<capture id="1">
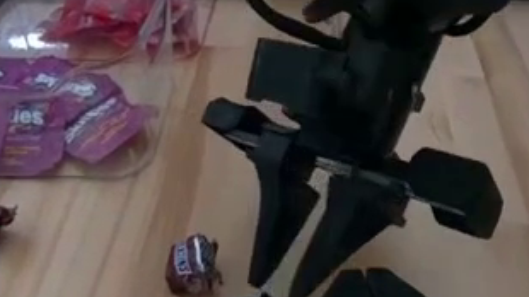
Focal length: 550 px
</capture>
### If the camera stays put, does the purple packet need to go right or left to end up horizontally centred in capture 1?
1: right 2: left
1

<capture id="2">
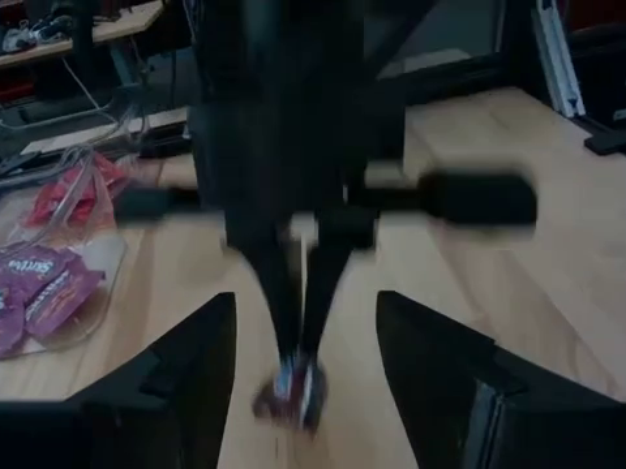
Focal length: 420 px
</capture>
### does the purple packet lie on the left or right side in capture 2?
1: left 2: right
1

